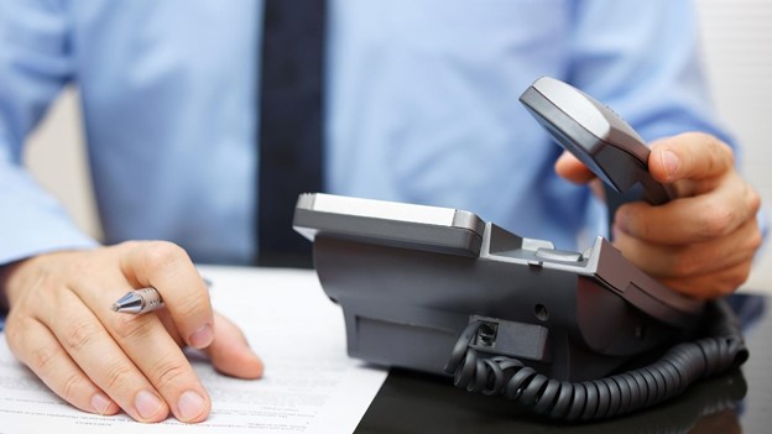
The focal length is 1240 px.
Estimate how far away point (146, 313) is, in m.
0.587
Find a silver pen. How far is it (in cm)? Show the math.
Location: (142, 301)
Endpoints: (111, 308), (210, 283)
Size in pixels = sqrt((210 - 111)**2 + (308 - 283)**2) = 102 px
Physical size ~ 4.7 cm
Distance from the camera = focal length * physical size / size in pixels = 1240 * 4.7 / 102 = 57.1 cm
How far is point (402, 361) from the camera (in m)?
0.620
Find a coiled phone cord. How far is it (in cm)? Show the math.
Location: (606, 387)
Endpoints: (455, 385), (747, 355)
Size in pixels = sqrt((747 - 455)**2 + (385 - 355)**2) = 294 px
Physical size ~ 13.4 cm
Distance from the camera = focal length * physical size / size in pixels = 1240 * 13.4 / 294 = 56.5 cm
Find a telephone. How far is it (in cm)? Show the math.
Location: (520, 288)
Endpoints: (293, 225), (742, 340)
Size in pixels = sqrt((742 - 293)**2 + (340 - 225)**2) = 463 px
Physical size ~ 21.5 cm
Distance from the camera = focal length * physical size / size in pixels = 1240 * 21.5 / 463 = 57.6 cm
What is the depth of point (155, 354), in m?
0.576
